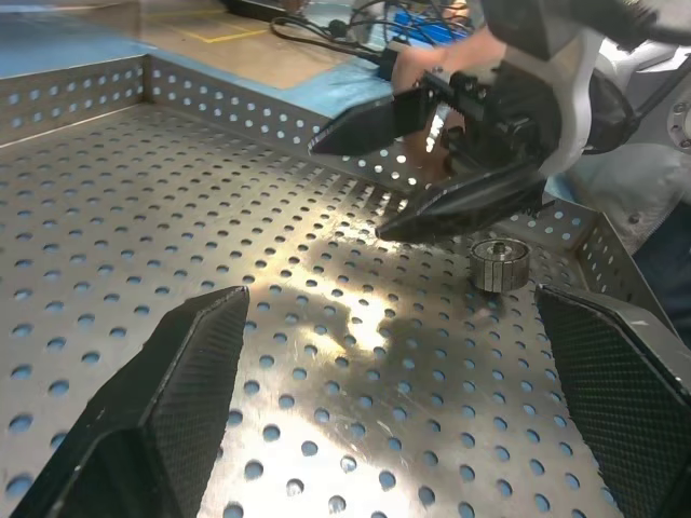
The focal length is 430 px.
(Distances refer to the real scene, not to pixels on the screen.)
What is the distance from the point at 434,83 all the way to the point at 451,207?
0.292 feet

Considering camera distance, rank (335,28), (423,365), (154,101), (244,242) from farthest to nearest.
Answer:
(335,28), (154,101), (244,242), (423,365)

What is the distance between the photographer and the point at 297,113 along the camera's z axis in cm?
35.3

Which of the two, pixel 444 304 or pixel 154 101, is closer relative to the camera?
pixel 444 304

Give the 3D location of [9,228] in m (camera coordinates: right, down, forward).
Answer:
(-0.166, -0.017, 0.205)

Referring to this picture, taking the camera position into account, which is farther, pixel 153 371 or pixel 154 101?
pixel 154 101

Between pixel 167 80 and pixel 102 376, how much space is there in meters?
0.30

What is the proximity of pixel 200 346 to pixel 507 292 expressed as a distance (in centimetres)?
22.8

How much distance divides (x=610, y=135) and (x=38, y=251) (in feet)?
0.94

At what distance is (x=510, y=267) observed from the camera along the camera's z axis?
256 mm

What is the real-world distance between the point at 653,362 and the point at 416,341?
147 mm

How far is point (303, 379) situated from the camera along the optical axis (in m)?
0.17

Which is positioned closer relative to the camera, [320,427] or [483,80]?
[320,427]

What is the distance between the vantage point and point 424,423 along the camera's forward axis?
6.71 inches

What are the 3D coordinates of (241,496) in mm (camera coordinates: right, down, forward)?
(-33, 75, 133)

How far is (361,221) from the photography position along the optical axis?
0.960 ft

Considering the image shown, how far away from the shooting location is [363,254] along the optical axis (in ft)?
0.86

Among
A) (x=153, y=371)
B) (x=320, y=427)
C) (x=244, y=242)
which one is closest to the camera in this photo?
(x=153, y=371)

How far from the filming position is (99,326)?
17.3 centimetres

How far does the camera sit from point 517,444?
172 mm

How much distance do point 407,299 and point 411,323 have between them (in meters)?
0.02

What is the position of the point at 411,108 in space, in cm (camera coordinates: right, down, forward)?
(3.8, -8.7, 23.5)

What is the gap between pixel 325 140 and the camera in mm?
230
